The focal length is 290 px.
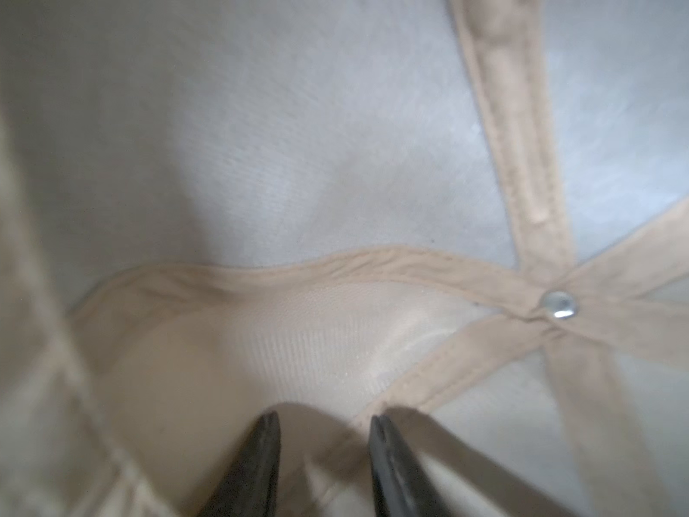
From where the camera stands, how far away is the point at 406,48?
0.228 ft

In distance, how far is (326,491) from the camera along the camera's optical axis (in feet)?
0.314

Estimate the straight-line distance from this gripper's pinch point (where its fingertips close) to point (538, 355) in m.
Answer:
0.075

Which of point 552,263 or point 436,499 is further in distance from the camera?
point 552,263

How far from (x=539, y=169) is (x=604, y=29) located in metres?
0.027

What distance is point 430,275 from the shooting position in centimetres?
10.0

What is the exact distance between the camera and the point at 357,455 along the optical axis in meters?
0.097

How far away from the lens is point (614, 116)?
72 millimetres

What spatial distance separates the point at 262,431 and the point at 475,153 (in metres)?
0.093

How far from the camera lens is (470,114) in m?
0.076

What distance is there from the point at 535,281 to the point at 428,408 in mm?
52

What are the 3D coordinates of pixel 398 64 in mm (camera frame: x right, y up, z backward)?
(13, 43, -71)

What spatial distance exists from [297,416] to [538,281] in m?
0.088

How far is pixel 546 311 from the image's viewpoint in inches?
3.84

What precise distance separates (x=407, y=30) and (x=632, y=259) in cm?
7.9

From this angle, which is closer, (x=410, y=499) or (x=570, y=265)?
(x=410, y=499)

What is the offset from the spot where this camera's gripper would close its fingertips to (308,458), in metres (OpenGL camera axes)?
(-0.006, -0.011, -0.002)

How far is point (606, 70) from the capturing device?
0.067 metres

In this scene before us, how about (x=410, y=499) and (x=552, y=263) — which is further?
(x=552, y=263)

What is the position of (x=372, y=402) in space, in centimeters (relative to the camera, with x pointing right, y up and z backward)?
(0.9, -4.7, -10.2)

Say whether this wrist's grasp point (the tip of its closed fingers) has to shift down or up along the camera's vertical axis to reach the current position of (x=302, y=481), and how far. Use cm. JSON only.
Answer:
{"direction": "down", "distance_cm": 1.8}

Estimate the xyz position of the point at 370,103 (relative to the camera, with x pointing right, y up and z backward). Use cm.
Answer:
(0.6, 3.7, -7.5)

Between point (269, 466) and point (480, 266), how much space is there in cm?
8.3

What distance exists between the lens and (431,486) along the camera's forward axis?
65 millimetres
